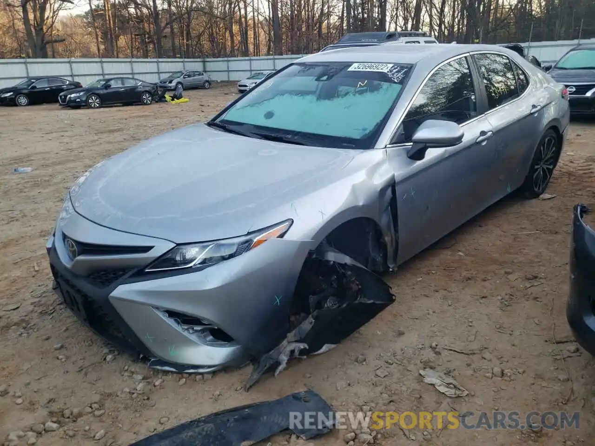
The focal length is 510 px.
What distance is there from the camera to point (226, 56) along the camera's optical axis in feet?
152

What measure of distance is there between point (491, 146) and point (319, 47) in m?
41.2

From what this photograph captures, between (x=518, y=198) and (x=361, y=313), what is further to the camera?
(x=518, y=198)

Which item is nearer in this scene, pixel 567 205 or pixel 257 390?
pixel 257 390

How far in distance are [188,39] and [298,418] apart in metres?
48.0

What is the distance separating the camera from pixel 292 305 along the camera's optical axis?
283 cm

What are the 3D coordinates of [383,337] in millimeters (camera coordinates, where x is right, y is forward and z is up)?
(512, 3025, -687)

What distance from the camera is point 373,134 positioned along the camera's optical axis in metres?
3.17

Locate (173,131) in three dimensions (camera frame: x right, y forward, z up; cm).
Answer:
(-97, 396, 71)

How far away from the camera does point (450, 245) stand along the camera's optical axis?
14.1 feet

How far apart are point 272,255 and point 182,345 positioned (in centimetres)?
62

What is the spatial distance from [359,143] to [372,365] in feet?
4.33

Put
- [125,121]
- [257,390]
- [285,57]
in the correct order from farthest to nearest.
[285,57] → [125,121] → [257,390]

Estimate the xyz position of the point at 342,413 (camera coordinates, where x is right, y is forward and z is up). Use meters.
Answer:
(0.21, 2.43, -0.91)

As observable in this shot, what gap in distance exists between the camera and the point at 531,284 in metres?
3.63

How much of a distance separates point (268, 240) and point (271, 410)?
0.80 m

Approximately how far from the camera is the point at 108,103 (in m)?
20.6

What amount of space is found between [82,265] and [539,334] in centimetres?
262

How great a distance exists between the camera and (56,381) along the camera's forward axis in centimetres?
269

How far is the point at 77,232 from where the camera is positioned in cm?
259

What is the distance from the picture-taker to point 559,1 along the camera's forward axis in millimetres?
33375

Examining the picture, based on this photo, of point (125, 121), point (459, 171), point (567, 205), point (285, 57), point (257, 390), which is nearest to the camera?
point (257, 390)

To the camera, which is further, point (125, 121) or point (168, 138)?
point (125, 121)
